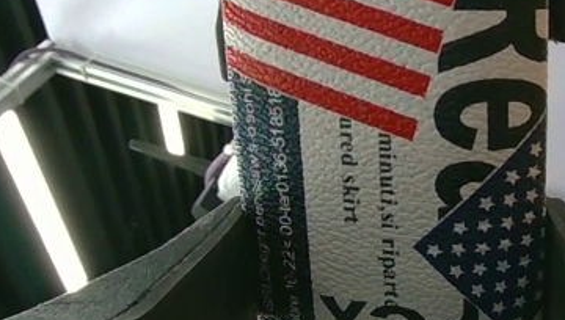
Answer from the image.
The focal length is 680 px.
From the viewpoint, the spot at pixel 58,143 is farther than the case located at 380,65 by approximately 3.229 meters.
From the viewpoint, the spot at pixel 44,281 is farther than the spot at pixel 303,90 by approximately 3.511 meters.
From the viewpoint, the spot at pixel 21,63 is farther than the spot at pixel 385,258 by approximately 0.931 meters.
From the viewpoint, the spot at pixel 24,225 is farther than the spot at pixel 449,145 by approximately 3.250 meters.
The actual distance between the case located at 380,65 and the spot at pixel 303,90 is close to 0.015 meters.
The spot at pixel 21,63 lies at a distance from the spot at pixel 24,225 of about 2.471 meters.
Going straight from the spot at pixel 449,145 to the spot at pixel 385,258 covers 0.025 meters.
